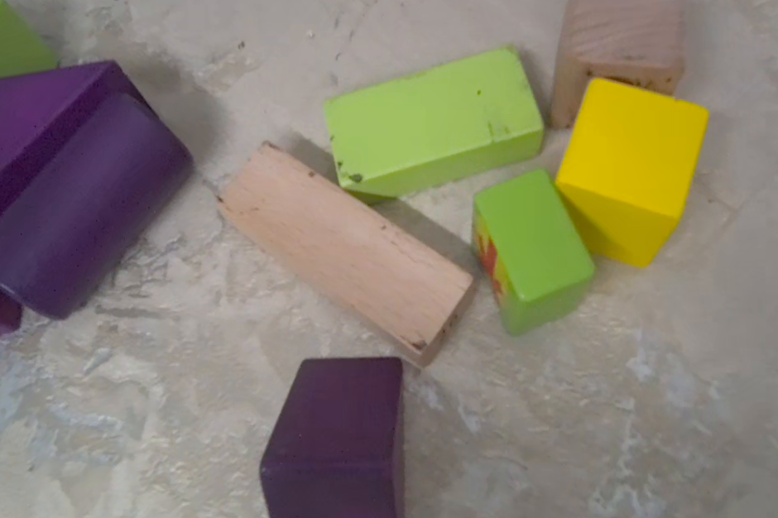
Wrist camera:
1. To bring the brown wooden cube at pixel column 623, row 7 to the middle of the view, should the image content be dragged right or left?
Left
2. From the camera's view, does putting your hand on the left side of the purple cylinder at pixel column 88, row 203 and pushing move the purple cylinder at pixel column 88, row 203 toward the plain wooden bar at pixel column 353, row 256?
Yes
3. After turning this image a quarter turn clockwise, is the purple cylinder at pixel column 88, row 203 below or above the brown wooden cube at pixel column 623, row 7?
Above
